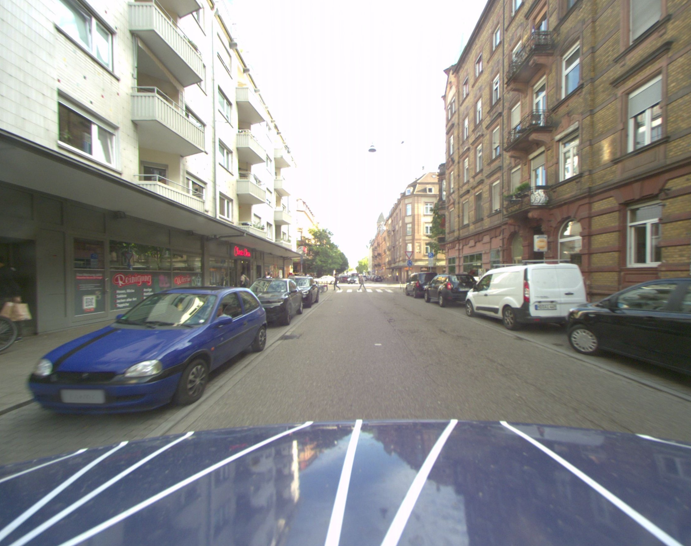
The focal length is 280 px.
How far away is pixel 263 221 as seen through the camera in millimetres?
21870

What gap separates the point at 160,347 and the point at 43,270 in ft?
19.8

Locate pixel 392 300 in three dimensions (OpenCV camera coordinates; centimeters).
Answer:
(316, 187, 1845)

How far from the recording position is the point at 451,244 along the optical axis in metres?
24.9

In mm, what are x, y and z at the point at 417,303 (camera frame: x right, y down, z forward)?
(4416, 1875, 16868)

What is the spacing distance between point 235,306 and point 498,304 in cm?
705

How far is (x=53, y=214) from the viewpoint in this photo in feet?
24.2

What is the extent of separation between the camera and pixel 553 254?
12058 millimetres

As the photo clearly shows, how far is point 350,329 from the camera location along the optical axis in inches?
343

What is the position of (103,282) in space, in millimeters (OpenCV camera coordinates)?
(-7092, 278, 8641)

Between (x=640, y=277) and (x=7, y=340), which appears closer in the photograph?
(x=7, y=340)

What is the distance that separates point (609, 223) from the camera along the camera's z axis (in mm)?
9446

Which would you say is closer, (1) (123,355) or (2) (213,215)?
(1) (123,355)

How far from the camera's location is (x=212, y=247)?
15.2 meters

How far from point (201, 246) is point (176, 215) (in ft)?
16.2

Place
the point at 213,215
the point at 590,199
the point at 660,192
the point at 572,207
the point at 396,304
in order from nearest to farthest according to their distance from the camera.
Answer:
the point at 660,192 < the point at 590,199 < the point at 572,207 < the point at 213,215 < the point at 396,304

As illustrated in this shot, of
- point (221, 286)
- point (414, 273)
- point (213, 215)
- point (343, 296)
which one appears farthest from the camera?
point (414, 273)

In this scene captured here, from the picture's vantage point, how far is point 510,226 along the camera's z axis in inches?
553

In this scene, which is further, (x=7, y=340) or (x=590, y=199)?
(x=590, y=199)

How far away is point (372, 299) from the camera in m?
19.4

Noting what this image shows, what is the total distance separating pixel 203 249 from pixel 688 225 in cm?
1747

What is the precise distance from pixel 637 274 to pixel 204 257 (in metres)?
17.1

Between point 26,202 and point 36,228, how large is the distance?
59 cm
